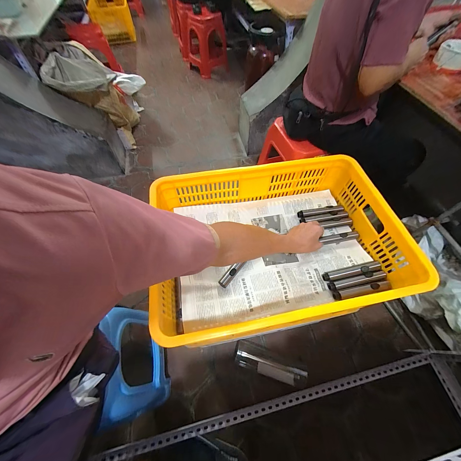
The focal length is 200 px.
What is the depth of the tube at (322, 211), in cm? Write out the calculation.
Endpoints: (297, 215), (343, 207)
Real size ≈ 15.6 cm
Size in the image = sqrt((343 - 297)^2 + (215 - 207)^2) = 47 px
Distance from the camera = focal length * real size / size in the image = 200 * 15.6 / 47 = 66.4 cm
